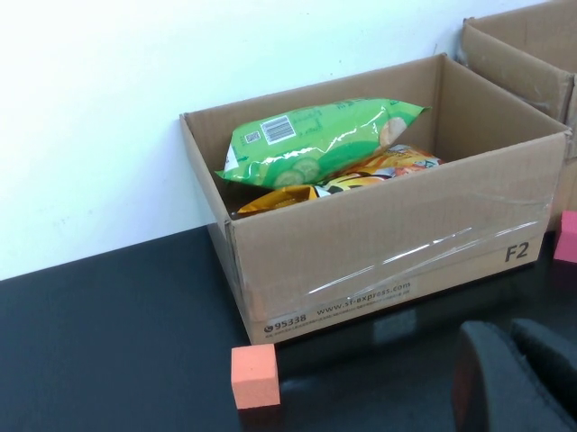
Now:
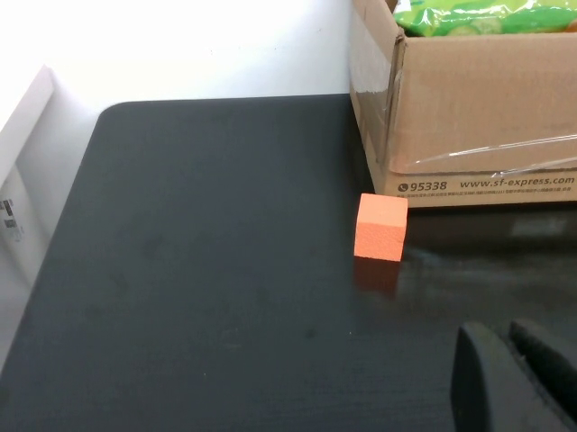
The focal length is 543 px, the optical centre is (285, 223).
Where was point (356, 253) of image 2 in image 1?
[239, 407]
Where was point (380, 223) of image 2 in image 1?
[253, 378]
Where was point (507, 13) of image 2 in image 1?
[320, 154]
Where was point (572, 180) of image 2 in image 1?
[409, 284]
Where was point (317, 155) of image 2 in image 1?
[187, 303]
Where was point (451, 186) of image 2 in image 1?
[310, 316]
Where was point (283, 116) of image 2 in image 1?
[148, 266]
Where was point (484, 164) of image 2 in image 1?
[331, 296]
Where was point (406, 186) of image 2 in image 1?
[271, 327]
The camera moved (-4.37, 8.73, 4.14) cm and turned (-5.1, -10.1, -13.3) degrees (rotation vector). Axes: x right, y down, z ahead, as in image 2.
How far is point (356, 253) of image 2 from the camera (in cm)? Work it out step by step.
Same point in image 1: (239, 407)
Lens distortion: small
Corrected for the turn = (239, 407) rotated by (5.1, 10.1, 13.3) degrees = (300, 350)
Shift in y = 350 - 253 = 97 px
Pixels from centre = 350 - 223 = 127 px
Depth = (focal length × move down - pixels from centre × move ahead) / shift = (543 × 8.73 - 127 × 4.14) / 97 = (4740.39 - 525.78) / 97 = 4214.61 / 97 = 43.4 cm
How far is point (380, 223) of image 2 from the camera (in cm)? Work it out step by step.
Same point in image 1: (253, 378)
Lens distortion: small
Corrected for the turn = (253, 378) rotated by (5.1, 10.1, 13.3) degrees = (319, 327)
Shift in y = 327 - 223 = 104 px
Pixels from centre = 327 - 223 = 104 px
Depth = (focal length × move down - pixels from centre × move ahead) / shift = (543 × 8.73 - 104 × 4.14) / 104 = (4740.39 - 430.56) / 104 = 4309.83 / 104 = 41.4 cm
